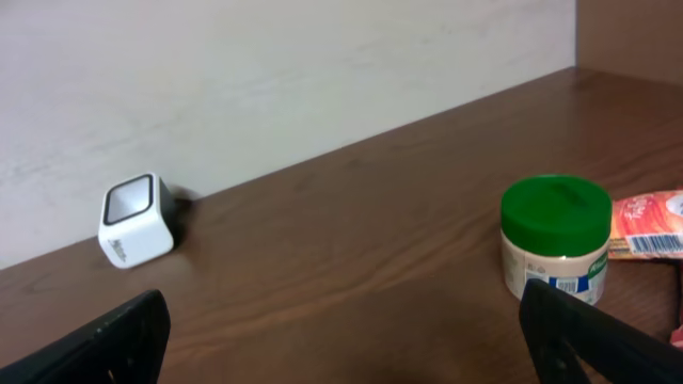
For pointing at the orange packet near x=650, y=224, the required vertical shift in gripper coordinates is down.
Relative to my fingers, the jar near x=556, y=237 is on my right.
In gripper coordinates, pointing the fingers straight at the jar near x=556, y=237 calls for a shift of 136 millimetres to the right and 45 millimetres down.
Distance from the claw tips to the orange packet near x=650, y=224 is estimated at 277 millimetres.
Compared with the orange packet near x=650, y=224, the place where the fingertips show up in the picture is lower.
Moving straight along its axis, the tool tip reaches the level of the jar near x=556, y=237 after 113 millimetres.
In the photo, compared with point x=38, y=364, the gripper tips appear higher.
